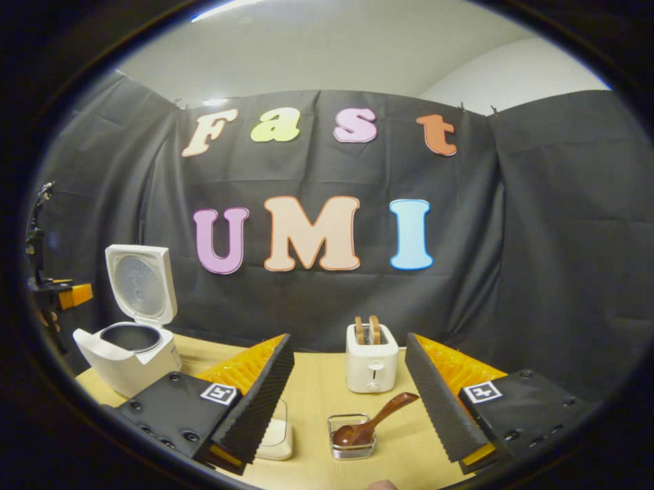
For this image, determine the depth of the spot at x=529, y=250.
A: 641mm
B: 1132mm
A
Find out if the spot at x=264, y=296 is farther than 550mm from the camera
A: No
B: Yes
B
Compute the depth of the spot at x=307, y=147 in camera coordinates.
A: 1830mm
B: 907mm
B
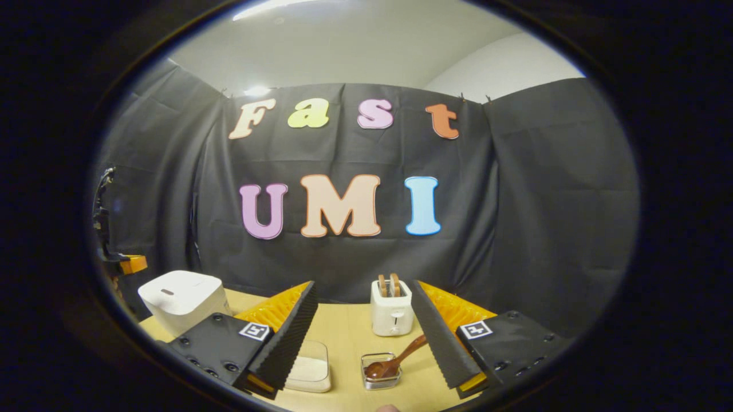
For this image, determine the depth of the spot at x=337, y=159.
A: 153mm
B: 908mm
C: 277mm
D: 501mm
B
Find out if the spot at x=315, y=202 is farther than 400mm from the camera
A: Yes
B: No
A
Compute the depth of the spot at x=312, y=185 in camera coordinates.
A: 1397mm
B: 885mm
B
